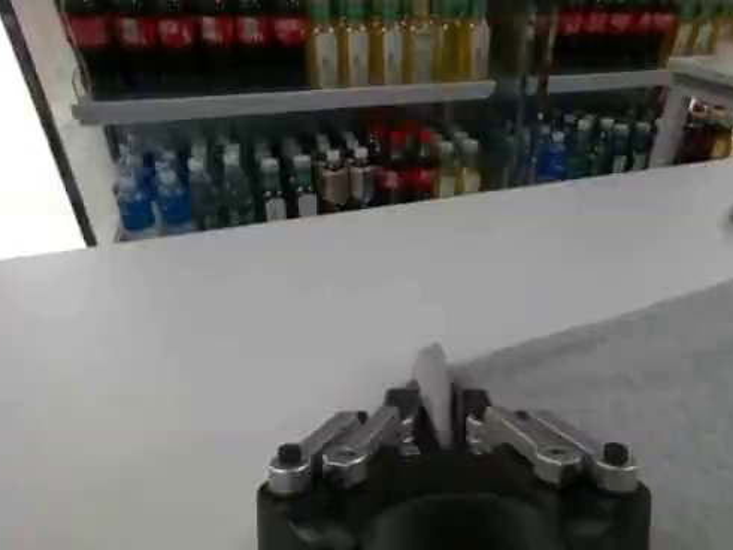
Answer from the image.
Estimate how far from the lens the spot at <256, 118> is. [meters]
Estimated at 1.190 m.
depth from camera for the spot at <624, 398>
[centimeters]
Roughly 22.1 cm.
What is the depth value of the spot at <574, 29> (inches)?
It's 46.4 in away.
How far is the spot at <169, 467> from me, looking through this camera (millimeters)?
It's roughly 196 mm from the lens.
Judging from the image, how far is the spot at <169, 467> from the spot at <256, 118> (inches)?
Looks like 43.4 in.
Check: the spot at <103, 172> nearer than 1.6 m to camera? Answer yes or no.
Yes.
